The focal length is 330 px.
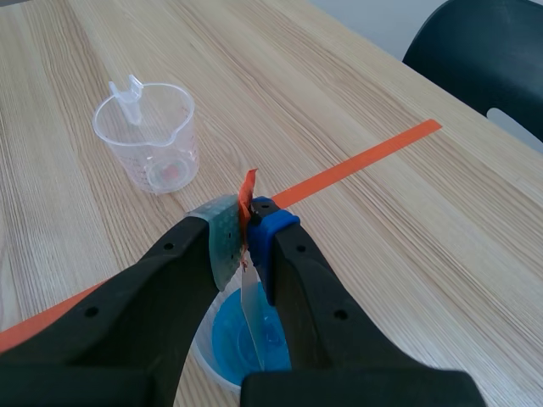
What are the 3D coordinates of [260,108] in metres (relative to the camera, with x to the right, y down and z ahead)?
(-0.023, -0.127, 0.454)

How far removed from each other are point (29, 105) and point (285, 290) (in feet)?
1.770

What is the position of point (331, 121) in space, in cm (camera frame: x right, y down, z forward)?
(7.1, -10.6, 43.7)

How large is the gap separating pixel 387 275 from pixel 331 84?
0.298m

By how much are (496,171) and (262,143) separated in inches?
11.01

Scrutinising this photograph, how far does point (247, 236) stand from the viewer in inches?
4.80

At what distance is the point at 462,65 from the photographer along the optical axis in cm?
52.8

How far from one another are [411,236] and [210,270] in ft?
0.918

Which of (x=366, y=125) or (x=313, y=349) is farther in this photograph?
(x=366, y=125)

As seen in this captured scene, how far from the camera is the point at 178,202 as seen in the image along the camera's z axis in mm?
364

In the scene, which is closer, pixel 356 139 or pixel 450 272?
pixel 450 272

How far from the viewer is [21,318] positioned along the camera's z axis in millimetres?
291

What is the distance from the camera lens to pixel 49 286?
30.8 cm

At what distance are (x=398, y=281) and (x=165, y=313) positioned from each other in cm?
27.1

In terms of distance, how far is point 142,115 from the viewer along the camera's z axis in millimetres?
355

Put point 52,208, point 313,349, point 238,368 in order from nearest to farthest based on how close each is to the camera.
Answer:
point 313,349 → point 238,368 → point 52,208

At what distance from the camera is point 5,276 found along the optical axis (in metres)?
0.314

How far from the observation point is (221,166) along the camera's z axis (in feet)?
1.293

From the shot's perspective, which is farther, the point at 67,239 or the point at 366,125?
the point at 366,125

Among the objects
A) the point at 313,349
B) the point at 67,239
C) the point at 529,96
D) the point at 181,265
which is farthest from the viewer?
the point at 529,96

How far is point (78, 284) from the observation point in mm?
309

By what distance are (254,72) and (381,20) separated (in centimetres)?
65.8

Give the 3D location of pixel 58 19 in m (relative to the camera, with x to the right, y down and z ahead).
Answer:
(-0.408, -0.342, 0.613)
